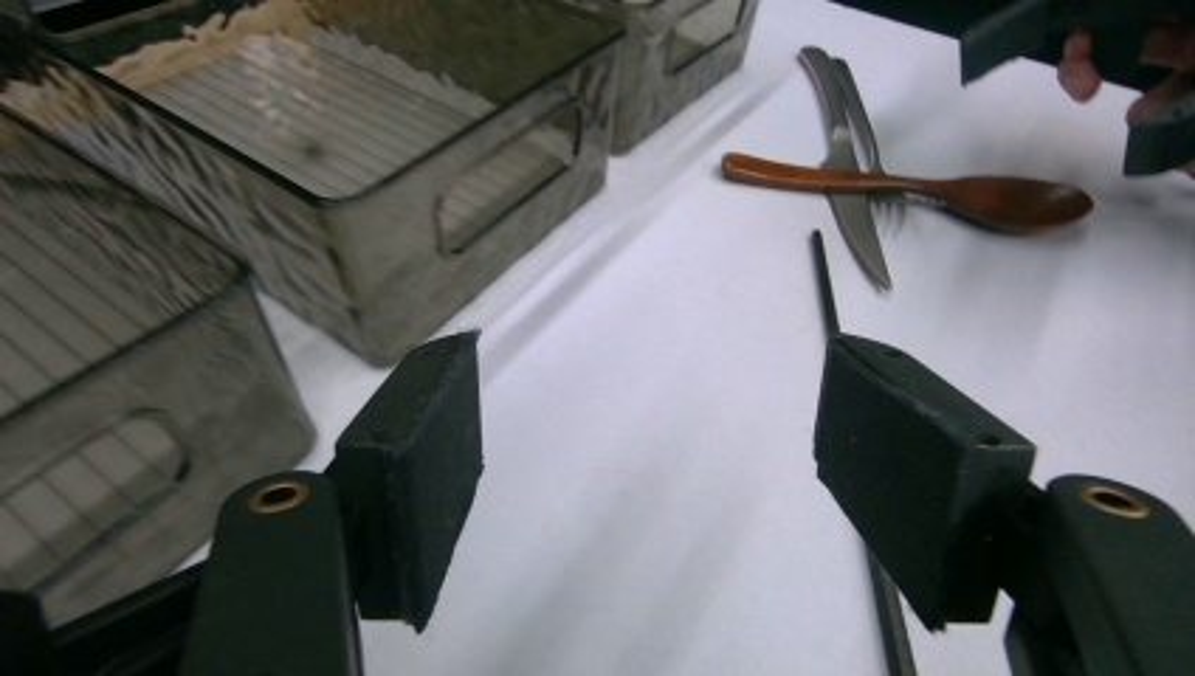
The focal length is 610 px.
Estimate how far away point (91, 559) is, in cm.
14.7
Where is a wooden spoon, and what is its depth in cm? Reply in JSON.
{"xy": [1013, 204], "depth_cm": 30.3}
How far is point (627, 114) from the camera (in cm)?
30.5
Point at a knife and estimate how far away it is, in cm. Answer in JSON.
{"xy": [849, 204], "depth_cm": 30.7}
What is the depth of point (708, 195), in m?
0.306
